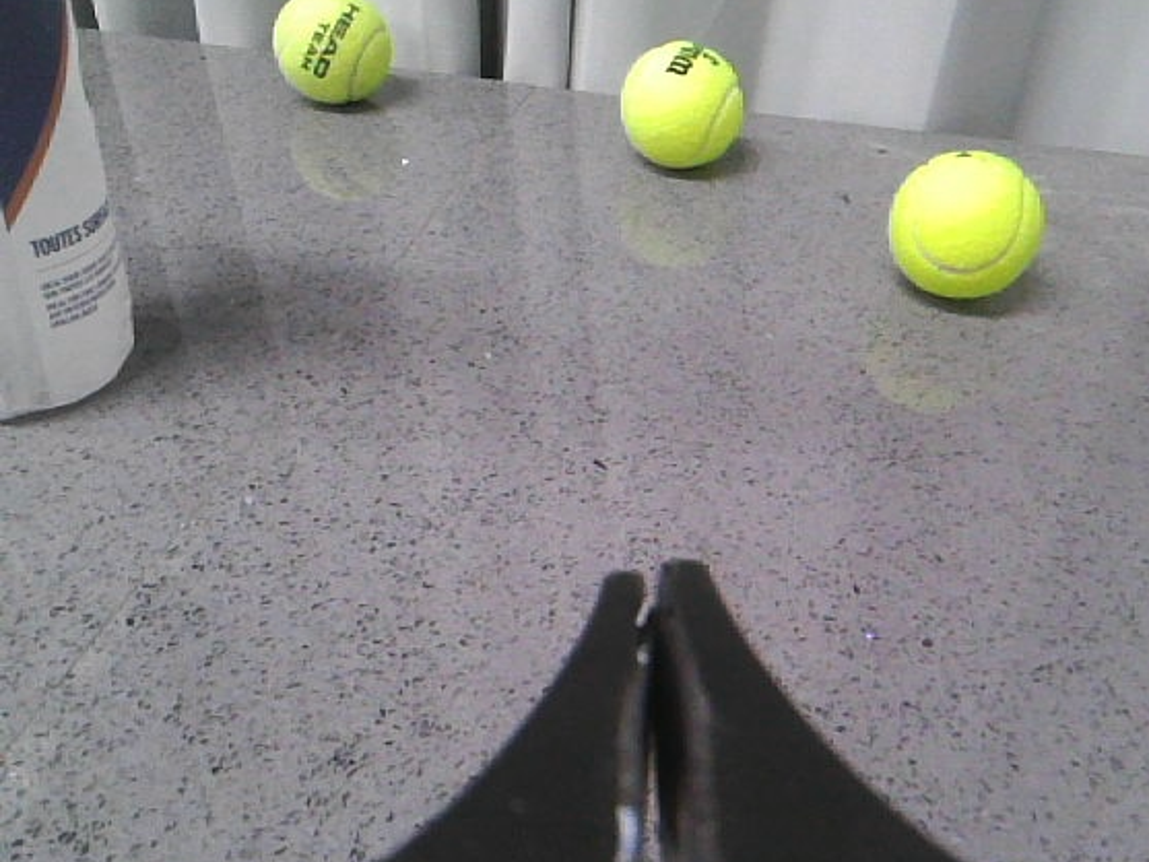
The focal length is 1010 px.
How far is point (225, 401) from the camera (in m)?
0.381
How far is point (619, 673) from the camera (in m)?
0.088
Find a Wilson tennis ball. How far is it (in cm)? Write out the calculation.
Position in the image: (964, 213)
Edge pixels: (890, 224), (1044, 224)
Apparent span = 1044 - 890 = 154 px
True span ≈ 6.6 cm
Depth = focal length × true span / apparent span = 1010 × 6.6 / 154 = 43.3 cm
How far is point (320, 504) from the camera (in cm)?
33.9
